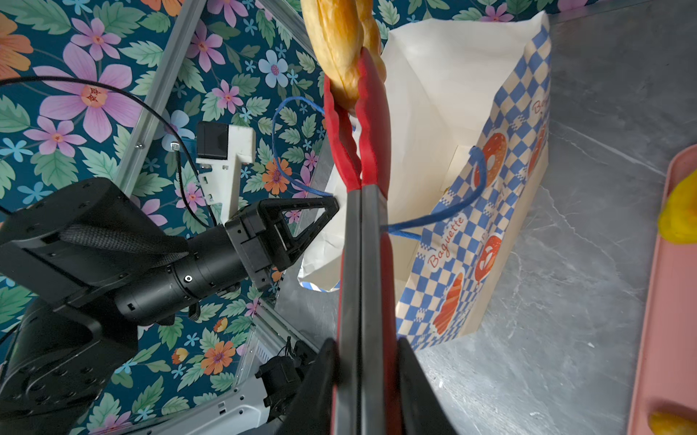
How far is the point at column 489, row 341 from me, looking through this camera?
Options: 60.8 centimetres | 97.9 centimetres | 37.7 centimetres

37.7 centimetres

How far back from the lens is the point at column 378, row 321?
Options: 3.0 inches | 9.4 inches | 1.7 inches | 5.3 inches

3.0 inches

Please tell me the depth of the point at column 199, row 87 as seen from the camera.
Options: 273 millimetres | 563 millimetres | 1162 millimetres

563 millimetres

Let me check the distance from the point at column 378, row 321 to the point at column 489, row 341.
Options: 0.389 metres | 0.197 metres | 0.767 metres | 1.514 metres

0.389 metres

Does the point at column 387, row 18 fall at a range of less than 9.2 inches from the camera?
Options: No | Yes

No

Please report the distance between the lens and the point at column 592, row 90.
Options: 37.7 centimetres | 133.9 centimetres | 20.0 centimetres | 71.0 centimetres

37.7 centimetres

